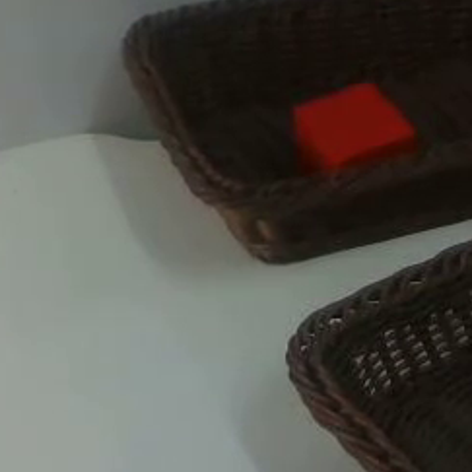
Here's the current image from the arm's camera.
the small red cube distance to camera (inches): 25
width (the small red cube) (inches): 2
